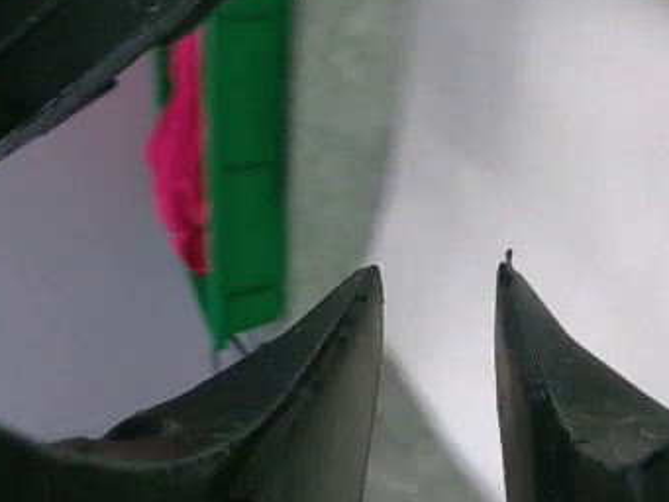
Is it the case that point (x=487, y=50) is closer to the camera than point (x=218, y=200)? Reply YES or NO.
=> YES.
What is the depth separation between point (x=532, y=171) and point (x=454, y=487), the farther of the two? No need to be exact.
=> 134 millimetres.
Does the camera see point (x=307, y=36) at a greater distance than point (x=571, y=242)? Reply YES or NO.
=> YES.
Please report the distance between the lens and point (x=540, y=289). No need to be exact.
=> 301 millimetres.
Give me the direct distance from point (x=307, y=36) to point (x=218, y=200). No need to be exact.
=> 155 millimetres.
